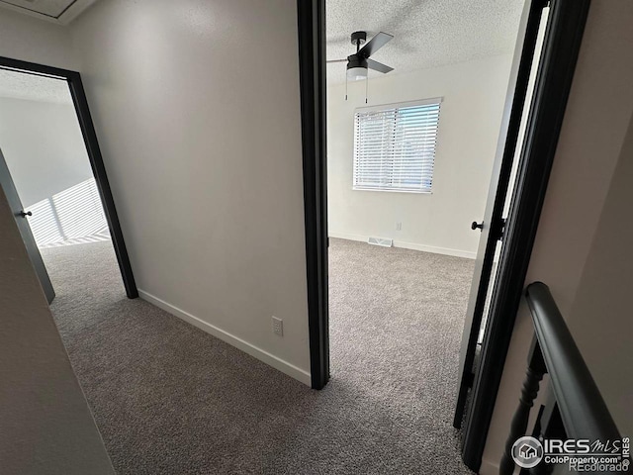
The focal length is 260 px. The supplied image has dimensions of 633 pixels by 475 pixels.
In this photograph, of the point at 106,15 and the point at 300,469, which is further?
the point at 106,15

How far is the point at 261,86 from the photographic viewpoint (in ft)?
4.03

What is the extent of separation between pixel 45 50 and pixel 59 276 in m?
2.71

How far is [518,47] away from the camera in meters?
1.03

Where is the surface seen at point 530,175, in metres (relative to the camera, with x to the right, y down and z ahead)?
(0.64, -0.19, 0.77)

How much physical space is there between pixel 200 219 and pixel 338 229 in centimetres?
310

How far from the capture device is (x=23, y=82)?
3.49 metres

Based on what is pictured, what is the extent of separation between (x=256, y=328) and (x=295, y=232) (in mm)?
818

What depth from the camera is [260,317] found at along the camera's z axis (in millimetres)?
1702

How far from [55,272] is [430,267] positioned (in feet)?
16.4

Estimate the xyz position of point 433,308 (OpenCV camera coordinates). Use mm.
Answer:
(1102, 665, 2414)

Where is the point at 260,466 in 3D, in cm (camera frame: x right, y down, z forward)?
(-26, 106, 118)

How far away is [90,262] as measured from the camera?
12.5 feet

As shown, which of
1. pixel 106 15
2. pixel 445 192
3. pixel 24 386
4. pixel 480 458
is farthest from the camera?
pixel 445 192

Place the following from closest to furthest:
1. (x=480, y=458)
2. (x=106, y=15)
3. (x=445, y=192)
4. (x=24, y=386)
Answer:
(x=24, y=386) → (x=480, y=458) → (x=106, y=15) → (x=445, y=192)

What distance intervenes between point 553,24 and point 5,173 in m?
3.77

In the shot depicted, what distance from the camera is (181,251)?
206 cm

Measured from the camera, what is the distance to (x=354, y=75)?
244cm

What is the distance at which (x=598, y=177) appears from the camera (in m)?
0.72

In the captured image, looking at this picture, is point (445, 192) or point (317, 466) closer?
point (317, 466)

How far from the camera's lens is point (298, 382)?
1630 millimetres

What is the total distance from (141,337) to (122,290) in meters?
1.12

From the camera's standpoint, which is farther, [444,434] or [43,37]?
[43,37]
